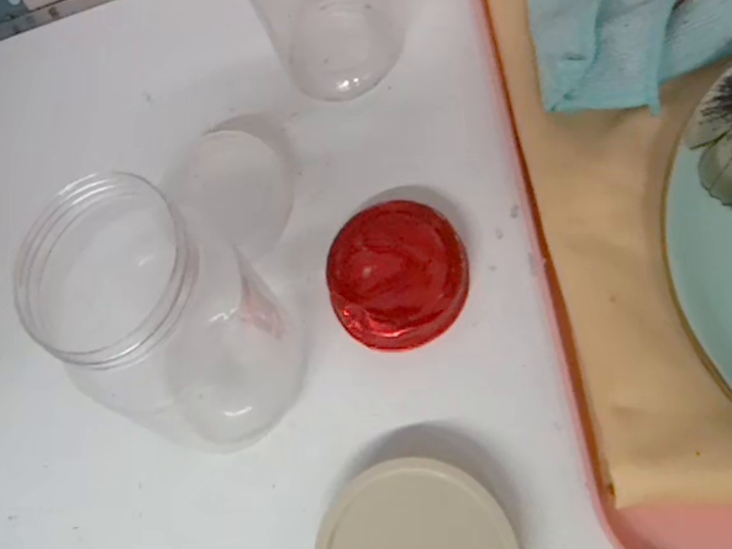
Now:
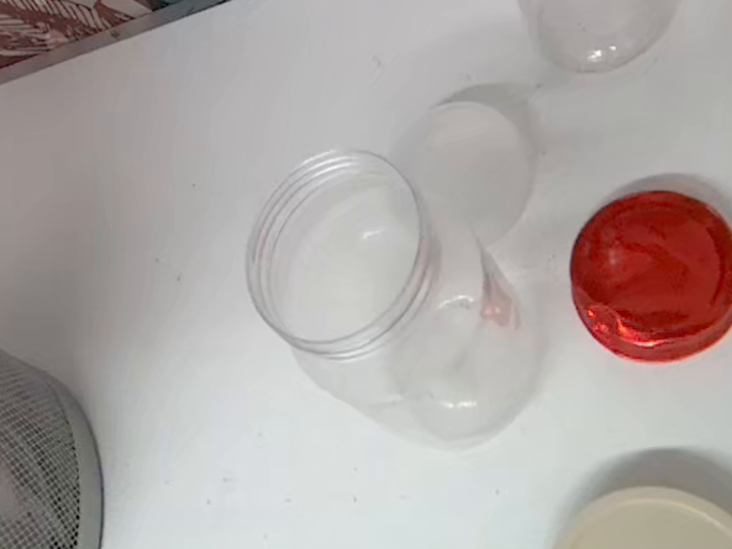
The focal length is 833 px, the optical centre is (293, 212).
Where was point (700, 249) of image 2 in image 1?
[432, 249]
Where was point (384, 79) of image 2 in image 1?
[153, 113]
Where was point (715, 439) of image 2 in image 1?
[452, 411]
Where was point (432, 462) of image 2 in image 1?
[213, 467]
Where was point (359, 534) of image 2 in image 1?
[148, 548]
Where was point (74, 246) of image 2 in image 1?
out of view
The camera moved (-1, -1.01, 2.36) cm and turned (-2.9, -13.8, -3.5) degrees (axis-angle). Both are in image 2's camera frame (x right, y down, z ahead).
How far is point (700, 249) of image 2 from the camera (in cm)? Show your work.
Same point in image 1: (432, 249)
Lens distortion: small
Without the rotation = (432, 249) rotated by (2.9, 13.8, 3.5) degrees = (649, 223)
Parallax in x = 649 - 700 = -51 px
Pixels from centre = 649 - 293 = 356 px
Depth = (focal length * move right - pixels from centre * move ahead) / parallax = (833 * (-1) - 356 * 2.36) / (-51) = (-833 - 840.16) / (-51) = -1673.16 / (-51) = 32.8 cm
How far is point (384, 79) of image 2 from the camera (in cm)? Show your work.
Same point in image 1: (153, 113)
Lens distortion: small, but non-square pixels can throw off triangulation
Depth by eye: about 43.8 cm
